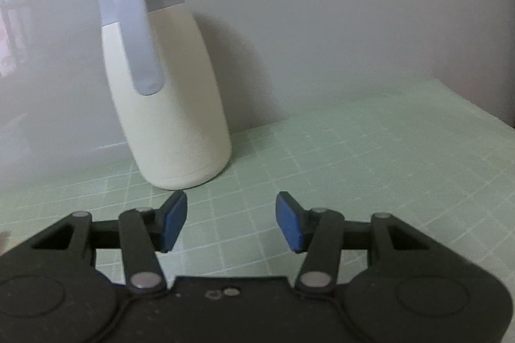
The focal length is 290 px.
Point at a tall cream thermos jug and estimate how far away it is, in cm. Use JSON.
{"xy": [162, 82], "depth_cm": 23.8}
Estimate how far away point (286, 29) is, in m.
0.408
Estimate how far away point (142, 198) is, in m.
0.340
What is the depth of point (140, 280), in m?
0.056
